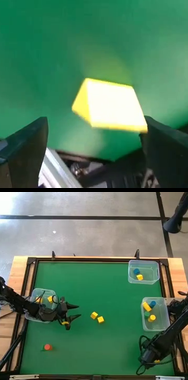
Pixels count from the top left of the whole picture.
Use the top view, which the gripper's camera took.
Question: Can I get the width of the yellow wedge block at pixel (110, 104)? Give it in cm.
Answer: 4.3 centimeters

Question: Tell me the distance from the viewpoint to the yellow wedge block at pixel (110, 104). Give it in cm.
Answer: 9.6 centimeters

